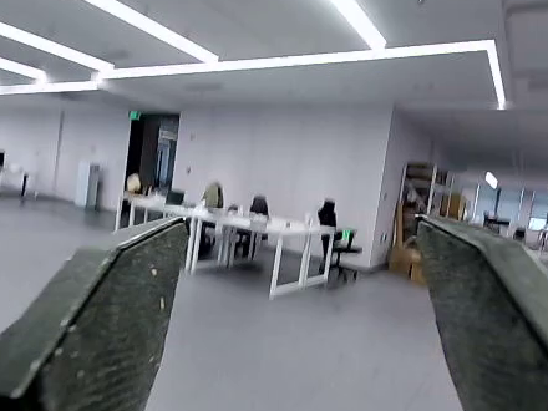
* **sensor-to-spot at pixel (101, 278) distance:** 3 inches.
* **lens-to-spot at pixel (429, 218) distance:** 3 inches.
* **camera-to-spot at pixel (477, 405) distance:** 3 inches.
